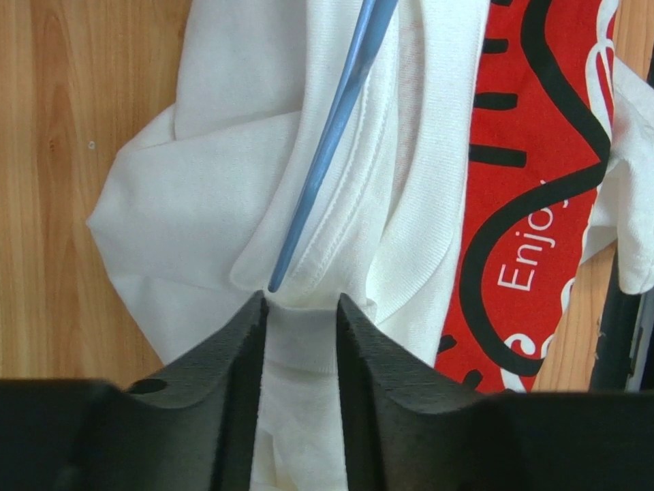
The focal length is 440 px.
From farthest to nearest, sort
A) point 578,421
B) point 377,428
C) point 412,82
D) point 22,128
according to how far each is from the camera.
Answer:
point 22,128 > point 412,82 > point 377,428 > point 578,421

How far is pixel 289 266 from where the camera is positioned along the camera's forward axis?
15.2cm

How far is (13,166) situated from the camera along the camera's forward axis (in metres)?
0.177

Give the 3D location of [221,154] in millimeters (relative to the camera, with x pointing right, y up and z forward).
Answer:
(-37, 32, 155)

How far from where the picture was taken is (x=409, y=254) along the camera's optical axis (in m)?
0.161

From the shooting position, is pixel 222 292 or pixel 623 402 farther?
pixel 222 292

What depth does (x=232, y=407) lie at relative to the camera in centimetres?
7.4

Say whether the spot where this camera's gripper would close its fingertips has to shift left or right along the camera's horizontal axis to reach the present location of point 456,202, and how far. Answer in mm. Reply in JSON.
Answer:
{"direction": "right", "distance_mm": 54}

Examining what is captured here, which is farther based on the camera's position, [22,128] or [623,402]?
[22,128]

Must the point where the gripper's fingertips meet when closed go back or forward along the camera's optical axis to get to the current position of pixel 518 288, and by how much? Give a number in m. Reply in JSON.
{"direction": "forward", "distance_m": 0.023}

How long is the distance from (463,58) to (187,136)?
10.2cm

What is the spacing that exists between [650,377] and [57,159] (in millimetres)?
319

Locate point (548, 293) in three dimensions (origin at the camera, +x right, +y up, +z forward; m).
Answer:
(0.084, -0.018, 0.173)

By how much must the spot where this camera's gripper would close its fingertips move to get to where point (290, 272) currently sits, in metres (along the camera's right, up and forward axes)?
(-0.004, 0.011, 0.004)

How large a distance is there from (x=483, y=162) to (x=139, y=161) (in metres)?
0.124

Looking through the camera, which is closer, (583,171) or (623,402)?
(623,402)

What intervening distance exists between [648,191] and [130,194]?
19.5cm

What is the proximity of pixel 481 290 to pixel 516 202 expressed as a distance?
0.035 m

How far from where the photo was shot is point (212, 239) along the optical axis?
15.8 centimetres

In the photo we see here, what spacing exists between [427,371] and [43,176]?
0.576 ft

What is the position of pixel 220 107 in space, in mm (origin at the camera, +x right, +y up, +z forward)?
(-40, 51, 163)

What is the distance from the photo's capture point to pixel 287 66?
0.537ft

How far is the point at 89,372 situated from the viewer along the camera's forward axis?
0.197 m

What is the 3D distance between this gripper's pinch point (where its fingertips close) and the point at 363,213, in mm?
38

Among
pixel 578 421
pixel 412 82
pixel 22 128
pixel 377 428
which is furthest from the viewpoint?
pixel 22 128

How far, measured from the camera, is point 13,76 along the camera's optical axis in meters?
0.171

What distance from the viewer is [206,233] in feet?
0.517
